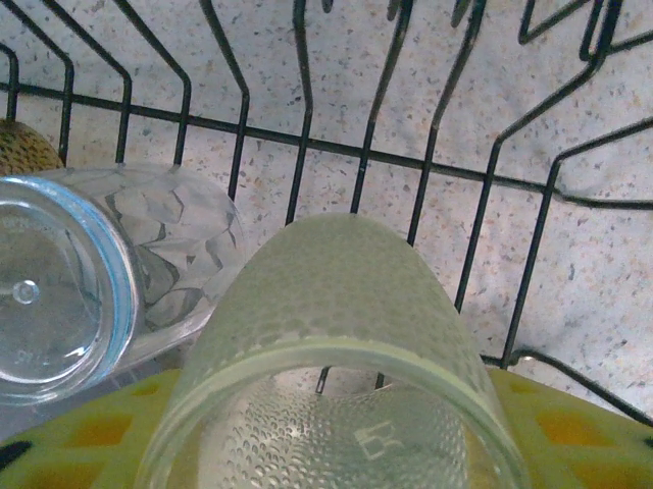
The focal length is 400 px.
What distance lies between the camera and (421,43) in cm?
17.8

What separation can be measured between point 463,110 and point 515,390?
139 millimetres

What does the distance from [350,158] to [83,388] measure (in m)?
0.137

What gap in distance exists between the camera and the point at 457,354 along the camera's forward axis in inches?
2.66

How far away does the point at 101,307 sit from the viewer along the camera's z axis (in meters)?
0.095

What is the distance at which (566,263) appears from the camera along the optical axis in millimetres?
186

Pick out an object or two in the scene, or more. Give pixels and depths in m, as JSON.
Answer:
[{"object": "dish rack", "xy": [307, 143], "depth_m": 0.185}]

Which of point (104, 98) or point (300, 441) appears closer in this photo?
point (300, 441)

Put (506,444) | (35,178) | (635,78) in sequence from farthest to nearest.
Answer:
(635,78), (35,178), (506,444)

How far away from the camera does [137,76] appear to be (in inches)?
7.38

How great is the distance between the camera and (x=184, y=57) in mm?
185

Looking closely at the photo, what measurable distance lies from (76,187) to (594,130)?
20.3 centimetres

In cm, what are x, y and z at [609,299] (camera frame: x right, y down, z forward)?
(13.3, 2.4, 18.7)

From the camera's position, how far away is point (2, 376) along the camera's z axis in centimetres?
9.7

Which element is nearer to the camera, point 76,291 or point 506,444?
point 506,444

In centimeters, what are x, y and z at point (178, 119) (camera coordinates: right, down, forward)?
(-7.0, -6.0, 18.5)

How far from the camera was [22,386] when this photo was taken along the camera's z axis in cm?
9.7

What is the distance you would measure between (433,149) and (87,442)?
0.541 ft
